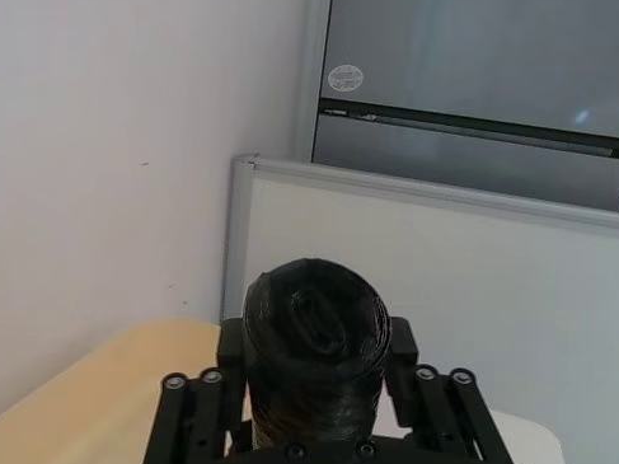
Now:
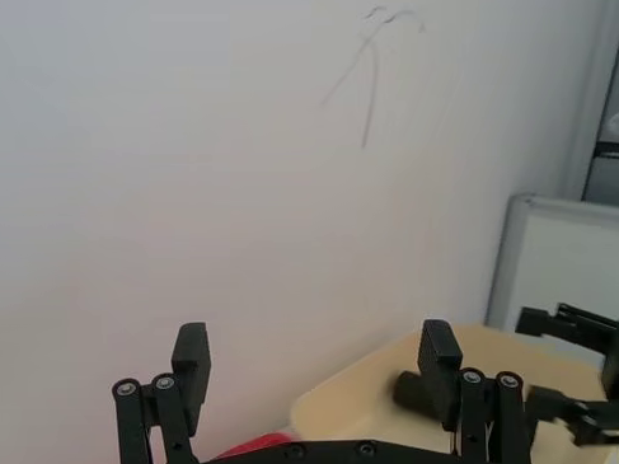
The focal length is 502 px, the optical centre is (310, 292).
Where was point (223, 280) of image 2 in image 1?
out of view
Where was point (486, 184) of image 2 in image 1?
[199, 142]
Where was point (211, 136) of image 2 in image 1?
out of view
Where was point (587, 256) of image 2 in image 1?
[316, 220]
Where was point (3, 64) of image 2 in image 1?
out of view
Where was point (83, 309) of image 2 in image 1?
out of view
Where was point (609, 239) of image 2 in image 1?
[335, 201]
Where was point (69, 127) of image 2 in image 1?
out of view
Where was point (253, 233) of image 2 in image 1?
out of view
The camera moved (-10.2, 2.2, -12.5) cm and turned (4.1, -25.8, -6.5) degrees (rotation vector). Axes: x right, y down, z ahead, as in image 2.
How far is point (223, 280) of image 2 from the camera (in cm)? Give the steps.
Match in image 1: out of view, so can't triangulate
Estimated depth ≈ 45.1 cm
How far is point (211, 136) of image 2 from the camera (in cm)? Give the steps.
Match in image 1: out of view, so can't triangulate
Estimated depth ≈ 39.0 cm
